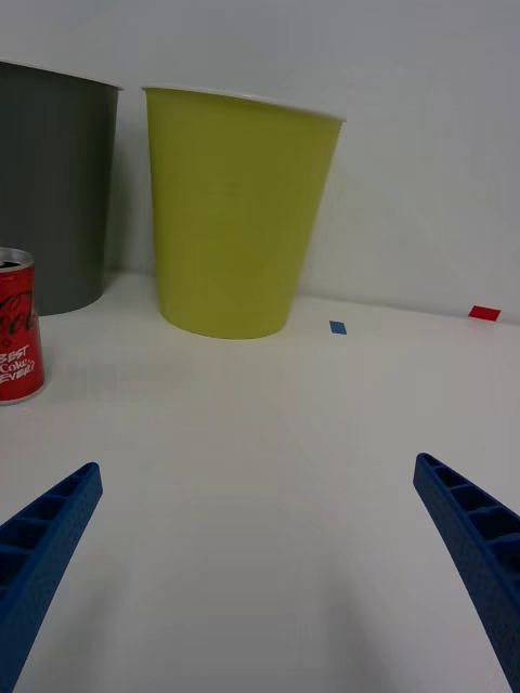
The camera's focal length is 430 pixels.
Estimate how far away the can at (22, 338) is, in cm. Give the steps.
Real span ≈ 10.7 cm
Opposite edges: (22, 251), (22, 399)
Span in pixels = 399 - 251 = 148 px
Distance = focal length * real span / span in pixels = 430 * 10.7 / 148 = 31.1 cm
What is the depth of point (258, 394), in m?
0.372
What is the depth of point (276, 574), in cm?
22.1
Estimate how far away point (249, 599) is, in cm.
20.7
